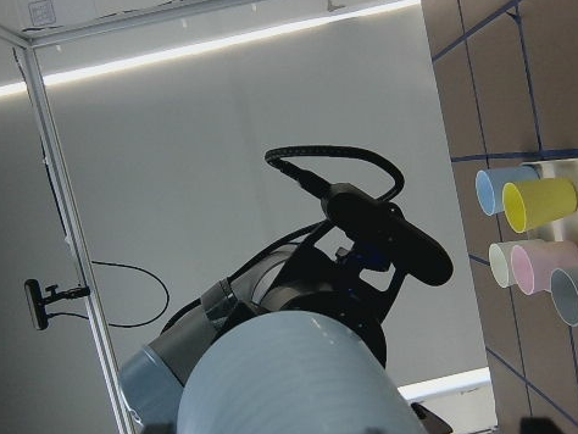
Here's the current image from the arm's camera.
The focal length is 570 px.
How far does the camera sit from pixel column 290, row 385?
0.178m
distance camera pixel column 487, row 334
1.354m
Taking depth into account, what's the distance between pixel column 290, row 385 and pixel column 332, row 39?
2.502m
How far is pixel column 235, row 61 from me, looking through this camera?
2.544m
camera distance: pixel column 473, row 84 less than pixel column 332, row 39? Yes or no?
yes
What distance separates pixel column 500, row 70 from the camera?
0.976m
